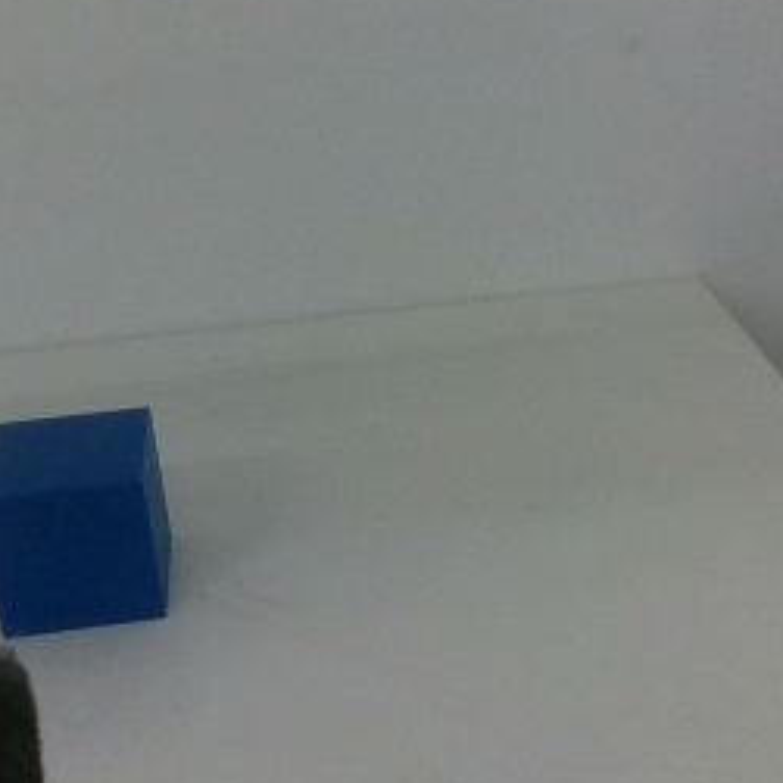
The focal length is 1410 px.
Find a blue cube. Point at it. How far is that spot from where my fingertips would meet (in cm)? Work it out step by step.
Where the fingertips would meet: at (459, 752), depth ≈ 11.9 cm
Blue cube: at (70, 516), depth ≈ 43.2 cm
Ahead = object depth − fingertip depth = 43.2 − 11.9 = 31.3 cm
Right of the fingertips ≈ -10.0 cm
Down from the fingertips ≈ 1.2 cm
Distance = √(ahead² + right² + down²) = √(31.3² + (-10.0)² + 1.2²) = 32.9 cm
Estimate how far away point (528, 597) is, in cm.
44.9
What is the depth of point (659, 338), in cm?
62.5
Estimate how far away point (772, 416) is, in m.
0.55
